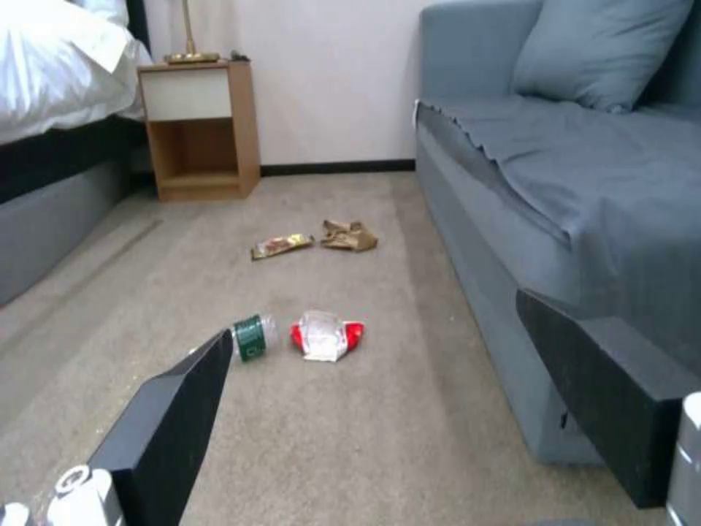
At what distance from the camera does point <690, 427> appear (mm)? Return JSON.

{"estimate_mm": 68}

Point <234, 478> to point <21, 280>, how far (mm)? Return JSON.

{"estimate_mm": 895}

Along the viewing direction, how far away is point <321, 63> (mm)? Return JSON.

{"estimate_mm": 1723}

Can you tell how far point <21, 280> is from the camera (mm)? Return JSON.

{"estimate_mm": 981}

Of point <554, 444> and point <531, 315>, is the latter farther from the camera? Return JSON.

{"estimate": false}

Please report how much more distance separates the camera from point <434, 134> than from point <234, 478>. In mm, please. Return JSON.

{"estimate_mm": 572}

